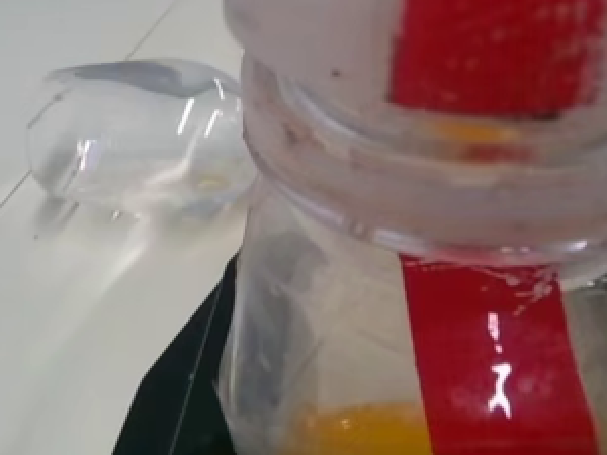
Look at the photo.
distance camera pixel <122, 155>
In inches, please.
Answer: 11.5 inches
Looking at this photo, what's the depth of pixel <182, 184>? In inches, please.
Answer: 11.5 inches
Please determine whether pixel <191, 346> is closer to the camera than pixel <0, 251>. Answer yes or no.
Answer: yes
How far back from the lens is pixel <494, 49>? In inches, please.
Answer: 3.0 inches
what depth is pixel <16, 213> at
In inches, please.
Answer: 12.6 inches
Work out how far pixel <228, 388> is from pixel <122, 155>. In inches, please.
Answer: 9.5 inches
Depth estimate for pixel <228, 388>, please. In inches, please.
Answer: 2.7 inches
